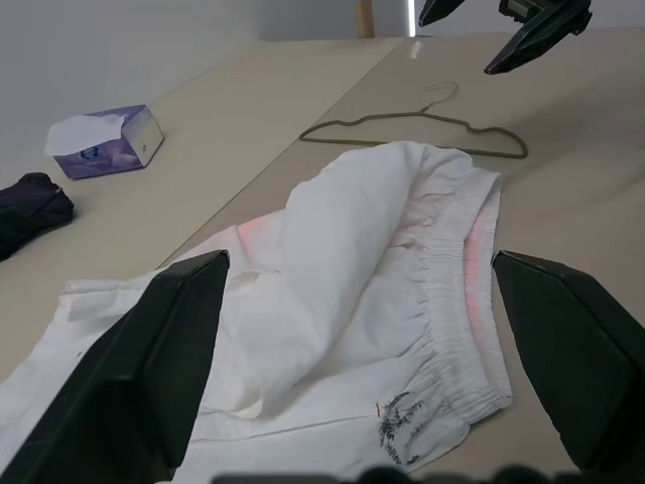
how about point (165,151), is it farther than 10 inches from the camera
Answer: Yes.
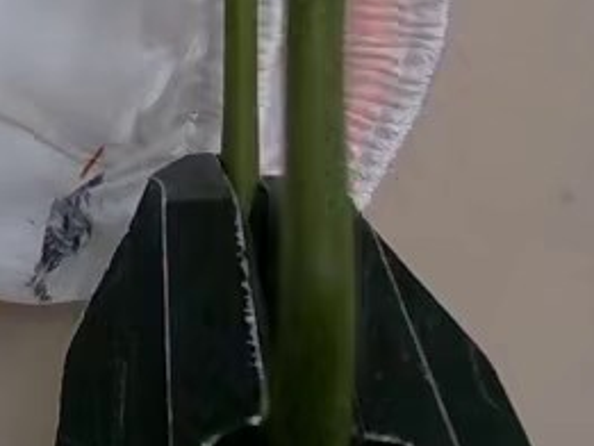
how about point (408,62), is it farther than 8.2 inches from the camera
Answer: No.
